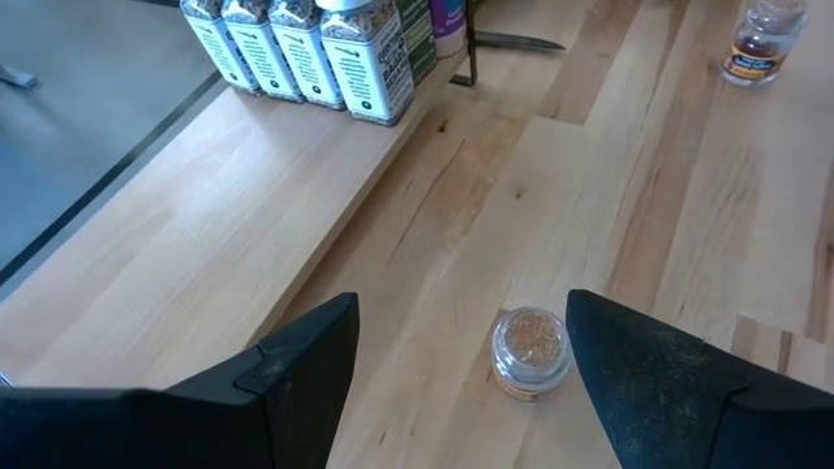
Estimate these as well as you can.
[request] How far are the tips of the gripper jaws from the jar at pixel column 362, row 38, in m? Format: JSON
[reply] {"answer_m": 0.219}
